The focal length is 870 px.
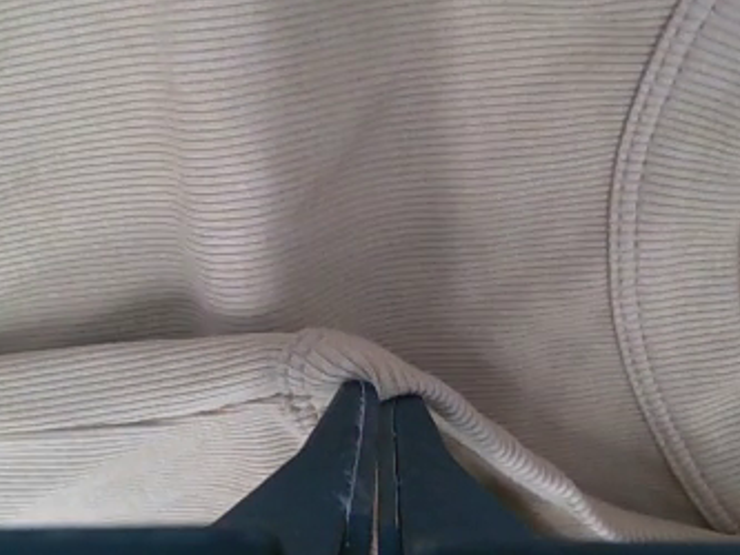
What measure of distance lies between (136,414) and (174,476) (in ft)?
0.068

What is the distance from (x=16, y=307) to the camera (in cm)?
18.2

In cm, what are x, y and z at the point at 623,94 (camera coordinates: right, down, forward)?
(4.4, -3.2, 15.1)

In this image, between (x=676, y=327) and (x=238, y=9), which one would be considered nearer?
(x=238, y=9)

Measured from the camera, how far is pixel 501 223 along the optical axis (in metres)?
0.164

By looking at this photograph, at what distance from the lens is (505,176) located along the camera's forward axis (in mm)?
160

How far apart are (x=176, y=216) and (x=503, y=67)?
0.068m

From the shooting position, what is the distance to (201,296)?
176 millimetres

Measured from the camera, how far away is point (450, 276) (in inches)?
6.68

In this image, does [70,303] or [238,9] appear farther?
[70,303]

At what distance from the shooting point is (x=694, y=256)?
6.40 inches

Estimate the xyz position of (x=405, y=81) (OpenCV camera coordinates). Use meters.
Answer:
(0.006, -0.035, 0.155)

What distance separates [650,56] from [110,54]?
0.095 metres

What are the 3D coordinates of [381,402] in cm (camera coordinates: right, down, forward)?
(0.2, 1.9, 13.0)

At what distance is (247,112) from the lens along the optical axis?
15.6 centimetres

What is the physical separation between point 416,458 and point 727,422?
0.317 feet

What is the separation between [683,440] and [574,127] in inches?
2.75

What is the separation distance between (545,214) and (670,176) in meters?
0.023

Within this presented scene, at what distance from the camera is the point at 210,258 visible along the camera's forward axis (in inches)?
6.71

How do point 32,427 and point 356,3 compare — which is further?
point 32,427

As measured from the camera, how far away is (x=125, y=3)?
0.154 m
